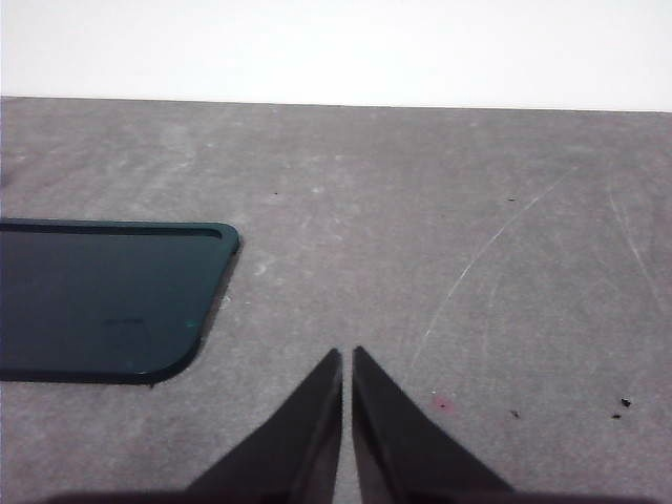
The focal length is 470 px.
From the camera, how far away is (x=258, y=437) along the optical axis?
8.0 centimetres

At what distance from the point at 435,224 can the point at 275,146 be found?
0.791 ft

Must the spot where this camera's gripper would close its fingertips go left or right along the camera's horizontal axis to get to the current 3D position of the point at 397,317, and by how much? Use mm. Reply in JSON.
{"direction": "right", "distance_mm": 34}

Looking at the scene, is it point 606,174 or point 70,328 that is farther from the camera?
point 606,174

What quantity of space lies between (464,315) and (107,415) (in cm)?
21.6

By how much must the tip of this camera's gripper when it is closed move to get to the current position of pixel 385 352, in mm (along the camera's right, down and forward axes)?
(24, 32, 161)

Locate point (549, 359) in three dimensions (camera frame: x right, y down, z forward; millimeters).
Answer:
(121, 65, 281)

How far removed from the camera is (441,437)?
7.9cm

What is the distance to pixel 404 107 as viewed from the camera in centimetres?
68.9

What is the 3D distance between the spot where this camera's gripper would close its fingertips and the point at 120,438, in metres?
0.170

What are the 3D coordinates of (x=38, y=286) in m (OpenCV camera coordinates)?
(-0.212, 0.025, 0.330)

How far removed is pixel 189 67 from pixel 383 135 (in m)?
0.300

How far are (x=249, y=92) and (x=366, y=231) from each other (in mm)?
387

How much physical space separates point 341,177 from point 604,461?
34.2 cm

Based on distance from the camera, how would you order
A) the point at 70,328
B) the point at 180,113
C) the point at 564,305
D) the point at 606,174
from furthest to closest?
the point at 180,113
the point at 606,174
the point at 564,305
the point at 70,328

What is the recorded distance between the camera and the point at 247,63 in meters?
0.662

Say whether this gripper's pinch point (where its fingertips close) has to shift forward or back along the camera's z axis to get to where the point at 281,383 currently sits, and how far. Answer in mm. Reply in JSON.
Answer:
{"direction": "forward", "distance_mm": 141}

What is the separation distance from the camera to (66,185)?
46.8cm

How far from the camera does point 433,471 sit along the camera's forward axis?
7.0 centimetres

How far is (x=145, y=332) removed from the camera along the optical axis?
0.292m

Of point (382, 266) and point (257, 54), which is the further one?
point (257, 54)

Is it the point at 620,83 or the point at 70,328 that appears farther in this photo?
the point at 620,83

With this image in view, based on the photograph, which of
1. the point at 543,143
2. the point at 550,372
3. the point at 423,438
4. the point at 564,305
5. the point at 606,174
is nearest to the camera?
the point at 423,438

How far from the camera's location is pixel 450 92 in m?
0.674

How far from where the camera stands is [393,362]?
0.278m

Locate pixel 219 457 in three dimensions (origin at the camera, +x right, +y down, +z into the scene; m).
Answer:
(-0.059, 0.098, 0.226)

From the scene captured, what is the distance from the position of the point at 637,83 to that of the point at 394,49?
0.340m
